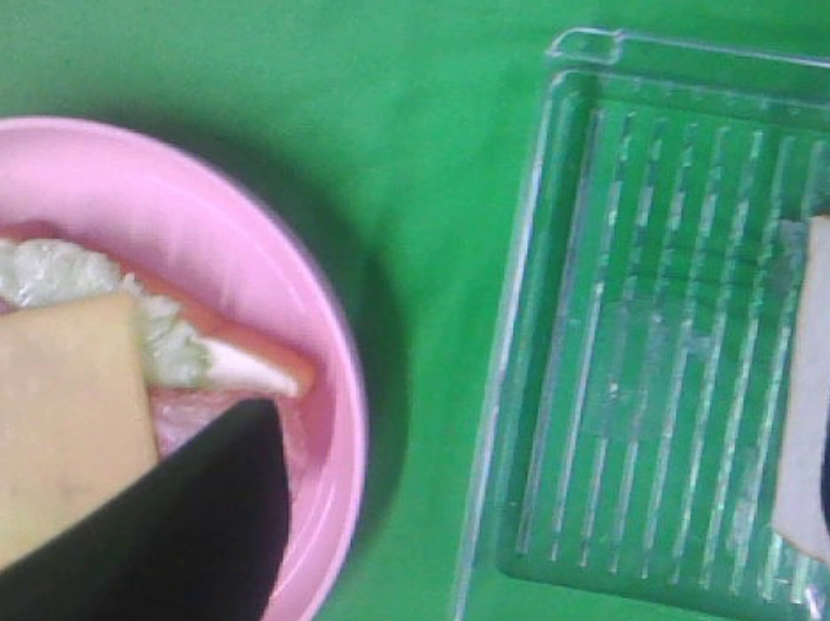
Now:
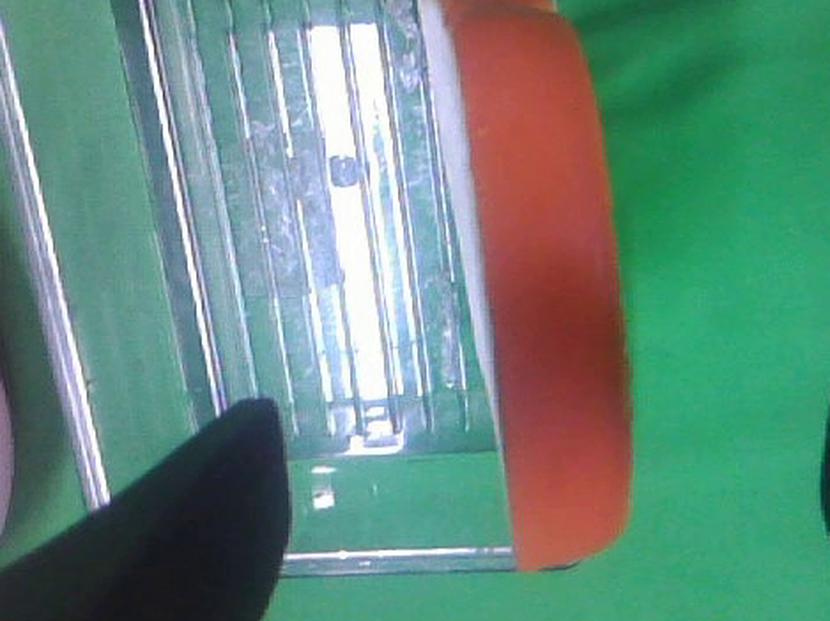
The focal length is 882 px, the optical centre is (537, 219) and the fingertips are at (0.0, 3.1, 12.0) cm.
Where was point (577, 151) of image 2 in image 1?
out of view
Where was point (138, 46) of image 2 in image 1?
[569, 202]
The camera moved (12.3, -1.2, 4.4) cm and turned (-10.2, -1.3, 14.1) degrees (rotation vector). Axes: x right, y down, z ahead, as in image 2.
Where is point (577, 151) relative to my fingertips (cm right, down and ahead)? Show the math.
In image 1: out of view, so can't triangulate
Depth: about 13.0 cm
Right of the camera = (x - centre x) * depth / focal length = (577 - 537) * 13.0 / 882 = 0.6 cm
Down from the camera = (y - centre y) * depth / focal length = (151 - 219) * 13.0 / 882 = -1.0 cm
From the fingertips = (right, down, depth) - fingertips = (0.6, -1.0, 13.0) - (0.0, 3.1, 12.0) = (0.6, -4.1, 1.0) cm
Between the fingers? no
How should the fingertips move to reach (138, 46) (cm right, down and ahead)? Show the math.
In image 1: (569, 202)
Lens distortion: small
Without the rotation = (569, 202) rotated by (10.2, 1.3, -14.1) degrees = (565, 34)
Disparity in x = 565 - 138 = 427 px
Pixels from centre = 565 - 537 = 28 px
Depth = (focal length * move right - pixels from centre * move ahead) / disparity = (882 * 12.3 - 28 * 4.4) / 427 = (10848.6 - 123.2) / 427 = 10725.4 / 427 = 25.1 cm
Right of the camera: about -11.2 cm
Down from the camera: about -4.9 cm
From the fingertips = (right, down, depth) - fingertips = (-11.2, -4.9, 25.1) - (0.0, 3.1, 12.0) = (-11.2, -8.0, 13.1) cm
Between the fingers? no
